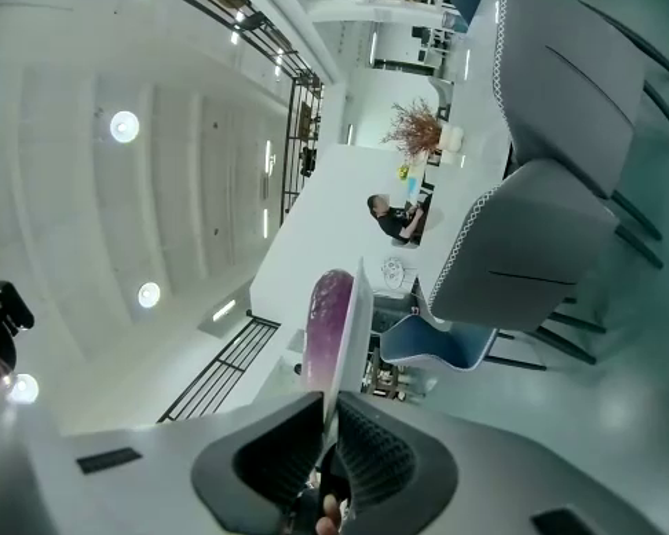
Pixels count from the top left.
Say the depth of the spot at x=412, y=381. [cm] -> It's 273.9 cm away.
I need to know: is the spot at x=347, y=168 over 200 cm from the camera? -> Yes
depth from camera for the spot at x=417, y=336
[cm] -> The depth is 100.8 cm.
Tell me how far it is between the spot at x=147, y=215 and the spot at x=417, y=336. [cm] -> 621.7 cm or so.
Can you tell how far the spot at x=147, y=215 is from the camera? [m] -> The camera is 4.151 m from the spot at x=147, y=215.
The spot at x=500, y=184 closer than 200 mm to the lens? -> No
